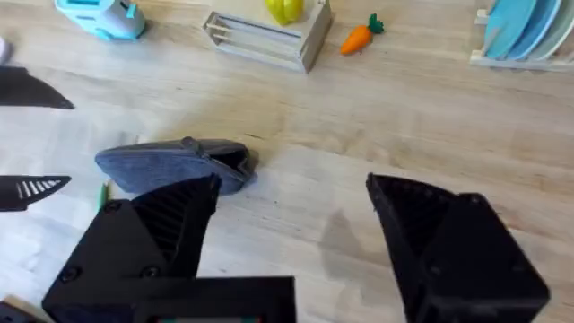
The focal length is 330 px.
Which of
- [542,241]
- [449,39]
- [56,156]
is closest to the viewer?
[542,241]

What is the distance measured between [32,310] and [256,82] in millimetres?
534

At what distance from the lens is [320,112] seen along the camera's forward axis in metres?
0.52

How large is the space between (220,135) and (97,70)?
31.8 centimetres

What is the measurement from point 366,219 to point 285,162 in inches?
5.77

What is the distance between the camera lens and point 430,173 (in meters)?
0.46

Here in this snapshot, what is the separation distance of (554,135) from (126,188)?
2.032 feet

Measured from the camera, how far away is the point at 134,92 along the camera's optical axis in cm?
61.3

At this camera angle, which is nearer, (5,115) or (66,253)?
(66,253)

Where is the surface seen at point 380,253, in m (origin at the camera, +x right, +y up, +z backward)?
(0.122, -0.131, -0.446)

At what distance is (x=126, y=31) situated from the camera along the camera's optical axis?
2.014 ft

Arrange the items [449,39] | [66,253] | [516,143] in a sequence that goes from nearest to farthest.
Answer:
[516,143] → [449,39] → [66,253]

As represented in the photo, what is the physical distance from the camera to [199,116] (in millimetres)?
566

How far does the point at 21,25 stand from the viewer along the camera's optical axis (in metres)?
0.74

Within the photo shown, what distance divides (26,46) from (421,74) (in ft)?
2.68

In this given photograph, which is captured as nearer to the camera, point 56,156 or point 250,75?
point 250,75

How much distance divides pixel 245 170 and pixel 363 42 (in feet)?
0.89

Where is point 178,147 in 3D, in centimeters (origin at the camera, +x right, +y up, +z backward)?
(-15.3, 1.3, -44.9)

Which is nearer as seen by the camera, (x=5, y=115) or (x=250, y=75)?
(x=250, y=75)

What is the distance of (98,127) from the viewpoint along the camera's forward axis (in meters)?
0.61

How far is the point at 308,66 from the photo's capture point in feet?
1.74

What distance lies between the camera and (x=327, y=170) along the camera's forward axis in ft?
1.61

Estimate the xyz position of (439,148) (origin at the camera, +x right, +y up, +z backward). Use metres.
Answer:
(0.209, 0.012, -0.463)
